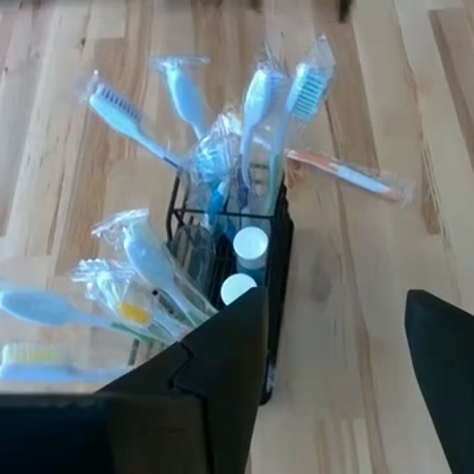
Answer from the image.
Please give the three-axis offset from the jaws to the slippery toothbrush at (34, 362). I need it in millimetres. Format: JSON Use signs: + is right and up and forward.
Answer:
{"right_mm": -132, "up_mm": -64, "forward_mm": 67}
